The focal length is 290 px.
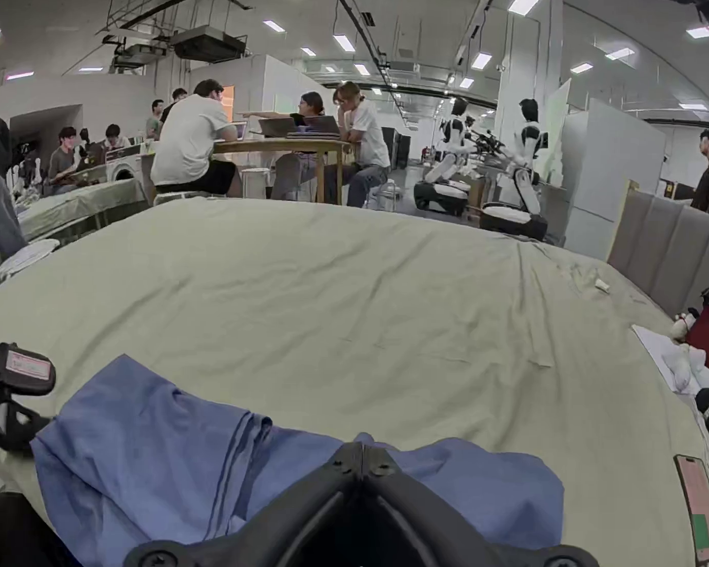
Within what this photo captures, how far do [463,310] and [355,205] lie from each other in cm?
184.3

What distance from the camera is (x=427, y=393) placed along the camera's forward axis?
0.29 meters

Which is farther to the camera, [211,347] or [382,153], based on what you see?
[382,153]

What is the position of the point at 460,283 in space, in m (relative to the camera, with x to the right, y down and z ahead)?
(0.208, -0.002, 0.548)

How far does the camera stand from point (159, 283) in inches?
18.22

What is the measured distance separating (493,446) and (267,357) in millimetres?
262

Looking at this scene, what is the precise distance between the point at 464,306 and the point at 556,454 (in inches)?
11.34

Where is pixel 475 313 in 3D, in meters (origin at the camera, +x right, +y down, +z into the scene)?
(0.198, 0.046, 0.447)

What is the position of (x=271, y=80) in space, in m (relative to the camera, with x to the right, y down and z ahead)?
(-1.984, -4.866, 5.775)

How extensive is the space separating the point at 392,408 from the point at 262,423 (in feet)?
0.42

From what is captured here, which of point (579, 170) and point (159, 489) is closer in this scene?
point (159, 489)

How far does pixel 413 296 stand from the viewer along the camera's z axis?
19.00 inches

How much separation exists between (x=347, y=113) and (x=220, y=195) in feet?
3.82

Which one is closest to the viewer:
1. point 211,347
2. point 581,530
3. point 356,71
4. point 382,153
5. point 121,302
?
point 581,530

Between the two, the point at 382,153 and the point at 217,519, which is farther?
the point at 382,153

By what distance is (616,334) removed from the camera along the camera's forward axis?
42.3 cm

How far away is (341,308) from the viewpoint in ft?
1.41

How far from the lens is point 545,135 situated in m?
2.20

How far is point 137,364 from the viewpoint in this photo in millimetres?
246

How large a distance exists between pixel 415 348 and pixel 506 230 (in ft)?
8.98

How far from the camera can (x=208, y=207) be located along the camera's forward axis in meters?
1.04

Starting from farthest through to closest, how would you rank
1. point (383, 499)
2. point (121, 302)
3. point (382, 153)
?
point (382, 153) > point (121, 302) > point (383, 499)

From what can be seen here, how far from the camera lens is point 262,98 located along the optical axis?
5.73m
